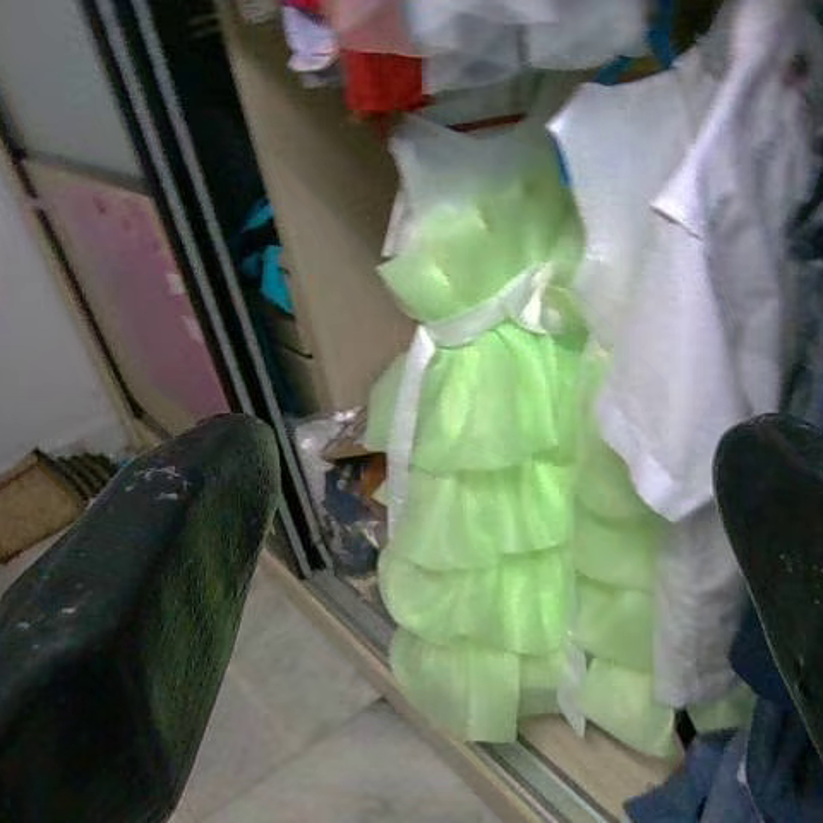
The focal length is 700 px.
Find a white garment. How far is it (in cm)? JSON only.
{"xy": [698, 350], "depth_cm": 42.3}
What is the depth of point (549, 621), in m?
0.704
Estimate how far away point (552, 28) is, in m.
0.454
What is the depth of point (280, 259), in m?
0.928
